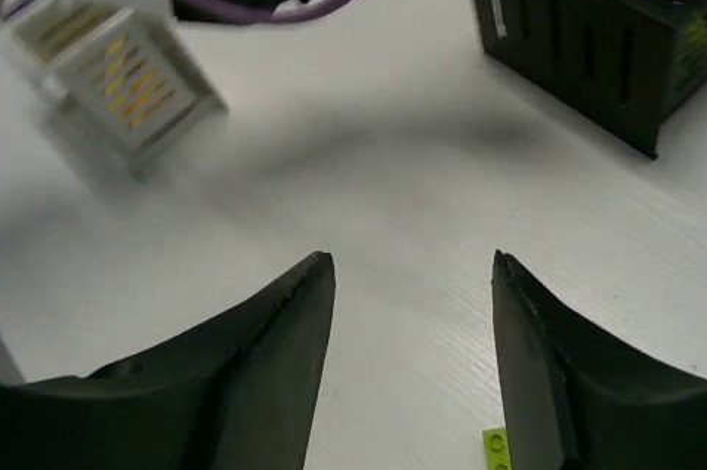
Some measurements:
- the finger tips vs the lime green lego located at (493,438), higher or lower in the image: higher
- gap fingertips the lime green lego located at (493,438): 0.228 m
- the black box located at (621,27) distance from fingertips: 0.273 m
